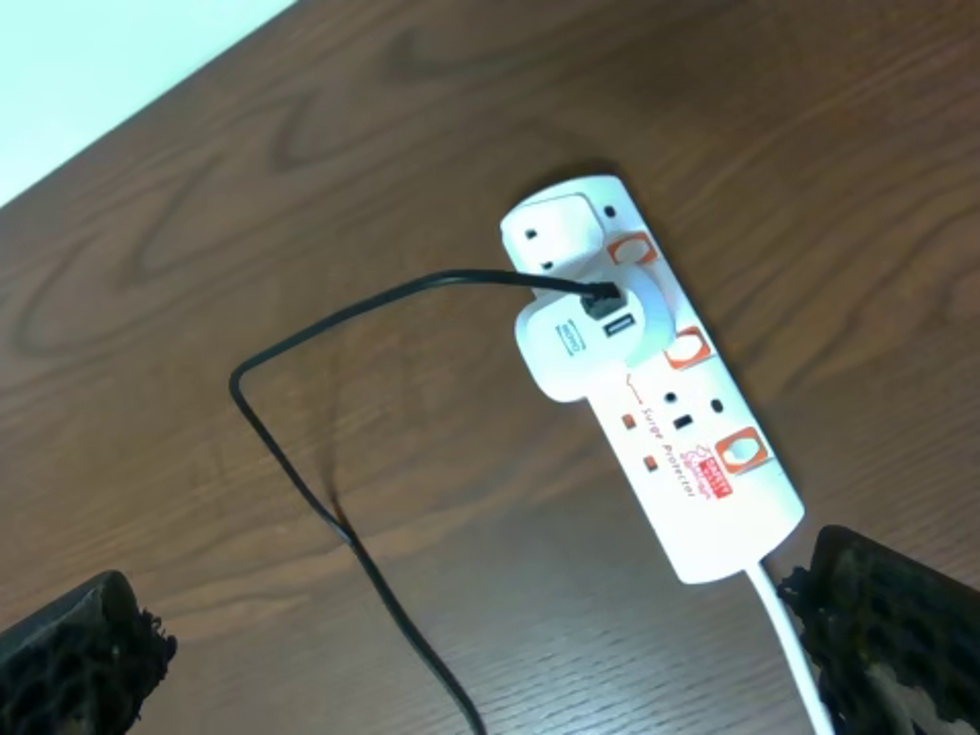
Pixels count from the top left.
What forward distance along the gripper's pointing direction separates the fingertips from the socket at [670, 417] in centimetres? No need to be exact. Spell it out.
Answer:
twenty-one centimetres
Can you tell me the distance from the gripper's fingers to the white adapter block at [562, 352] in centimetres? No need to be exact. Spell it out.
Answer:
twenty-two centimetres
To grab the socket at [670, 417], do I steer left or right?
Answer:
right
